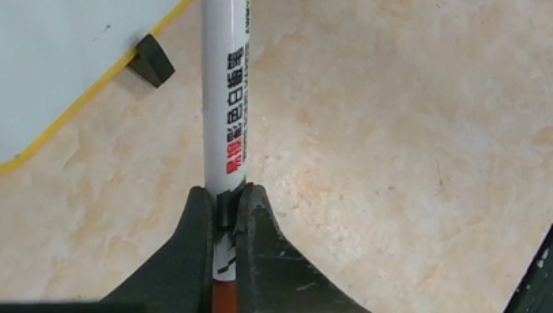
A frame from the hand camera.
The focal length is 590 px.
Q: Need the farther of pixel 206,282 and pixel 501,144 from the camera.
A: pixel 501,144
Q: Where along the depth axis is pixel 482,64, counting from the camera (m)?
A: 0.491 meters
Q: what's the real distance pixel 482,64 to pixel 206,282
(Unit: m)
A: 0.450 meters
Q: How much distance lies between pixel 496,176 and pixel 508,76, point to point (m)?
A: 0.087 meters
